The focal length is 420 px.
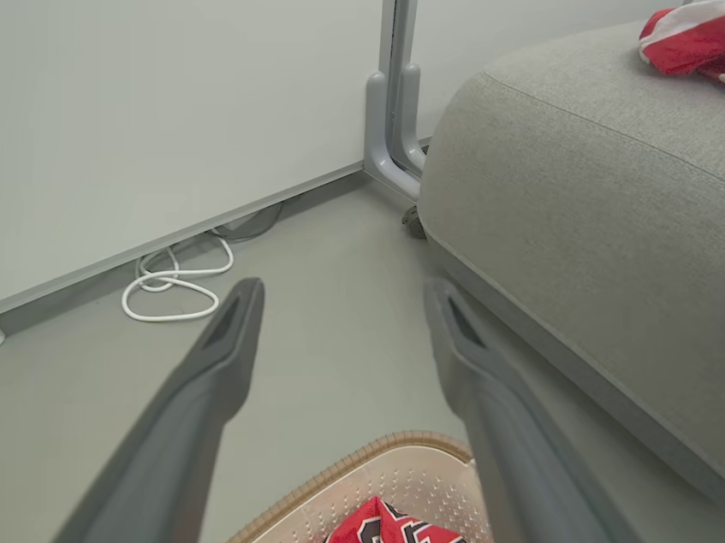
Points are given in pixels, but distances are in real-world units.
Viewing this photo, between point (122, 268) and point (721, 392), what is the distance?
2.605ft

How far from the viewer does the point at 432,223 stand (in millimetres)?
584

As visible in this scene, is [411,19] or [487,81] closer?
[487,81]

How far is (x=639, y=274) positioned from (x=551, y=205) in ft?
0.330

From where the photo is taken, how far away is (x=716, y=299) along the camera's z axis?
319mm

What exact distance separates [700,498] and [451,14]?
2.575 feet

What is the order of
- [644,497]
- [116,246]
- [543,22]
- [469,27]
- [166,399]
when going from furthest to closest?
[543,22] > [469,27] > [116,246] > [644,497] > [166,399]

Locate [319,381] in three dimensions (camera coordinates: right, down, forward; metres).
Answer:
(-0.057, 0.148, 0.563)

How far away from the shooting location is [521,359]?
576 mm

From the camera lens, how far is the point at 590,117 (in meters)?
0.383

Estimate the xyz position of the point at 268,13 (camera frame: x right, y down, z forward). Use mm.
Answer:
(-124, -342, 537)

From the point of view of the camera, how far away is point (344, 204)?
2.741ft

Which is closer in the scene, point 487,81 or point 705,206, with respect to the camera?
point 705,206

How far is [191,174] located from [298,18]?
0.267 meters

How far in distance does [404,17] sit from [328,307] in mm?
488

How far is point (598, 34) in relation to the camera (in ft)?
1.634

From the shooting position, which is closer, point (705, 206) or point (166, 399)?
point (166, 399)

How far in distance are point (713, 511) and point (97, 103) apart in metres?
0.836

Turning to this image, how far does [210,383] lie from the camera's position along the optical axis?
76 millimetres

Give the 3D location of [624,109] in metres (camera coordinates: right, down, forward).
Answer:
(0.236, -0.146, 0.371)

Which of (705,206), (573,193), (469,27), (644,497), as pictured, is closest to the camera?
(705,206)

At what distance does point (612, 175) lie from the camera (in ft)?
1.192

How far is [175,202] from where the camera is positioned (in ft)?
2.032
